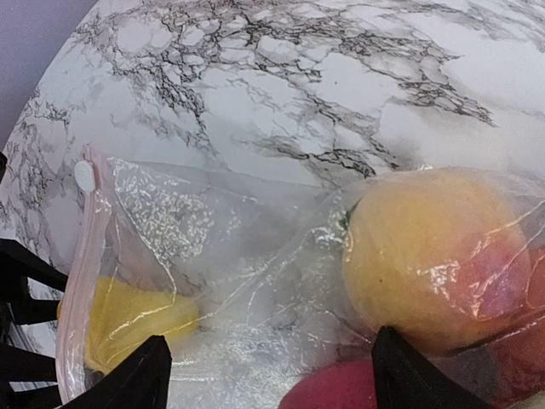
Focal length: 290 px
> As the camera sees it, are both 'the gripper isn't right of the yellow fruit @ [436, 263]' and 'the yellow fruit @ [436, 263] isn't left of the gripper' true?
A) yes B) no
A
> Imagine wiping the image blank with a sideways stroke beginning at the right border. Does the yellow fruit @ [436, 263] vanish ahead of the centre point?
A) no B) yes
B
